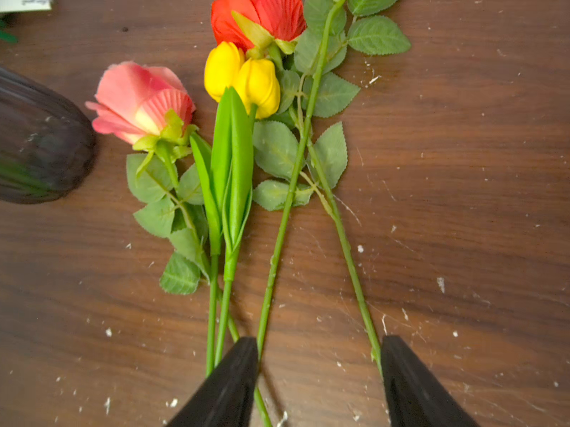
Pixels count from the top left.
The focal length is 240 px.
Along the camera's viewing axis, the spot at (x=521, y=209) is 6.1 inches out.
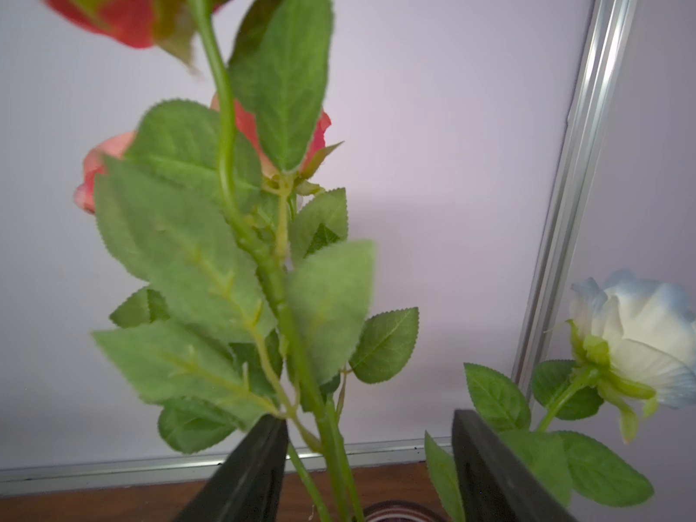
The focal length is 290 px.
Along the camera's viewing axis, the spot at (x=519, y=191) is 15.7 inches out.
